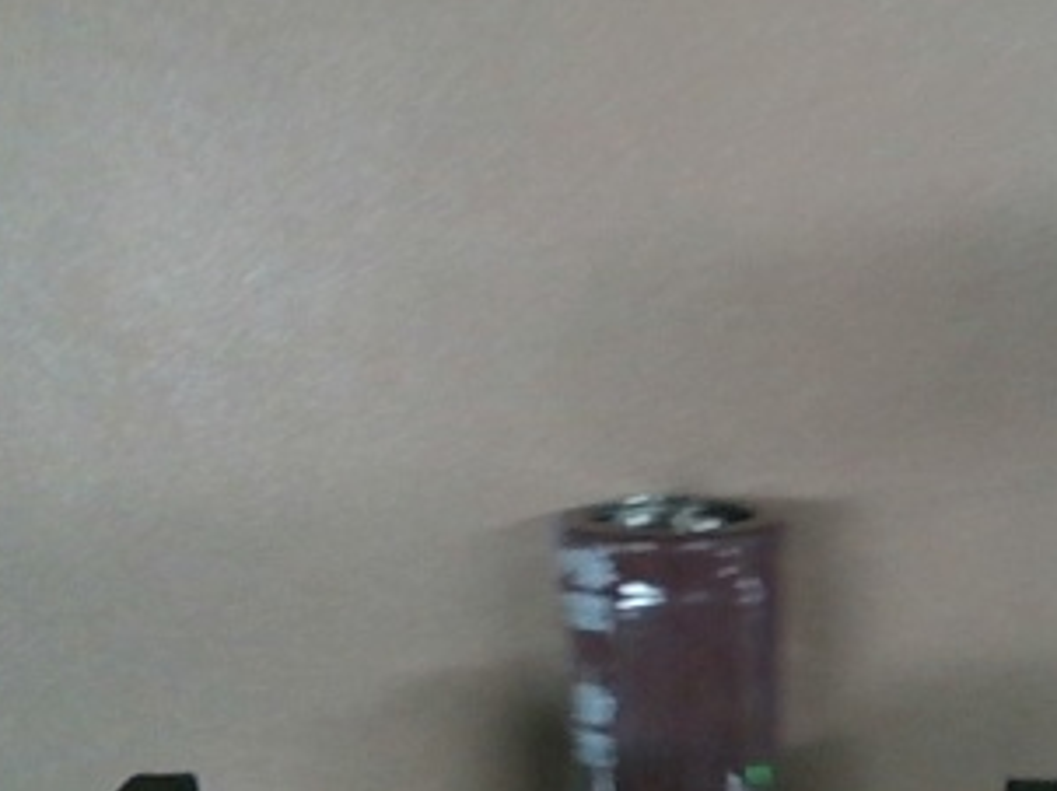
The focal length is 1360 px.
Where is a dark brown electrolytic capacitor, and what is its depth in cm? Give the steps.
Pixel: (677, 764)
Opposite edges: (575, 768), (775, 761)
Size in the image = sqrt((775 - 575)^2 + (768 - 761)^2) = 200 px
Actual size: about 2.4 cm
Distance from the camera = focal length * actual size / size in the image = 1360 * 2.4 / 200 = 16.3 cm
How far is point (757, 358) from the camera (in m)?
0.19
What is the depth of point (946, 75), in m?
0.18
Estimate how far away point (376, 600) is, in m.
0.19
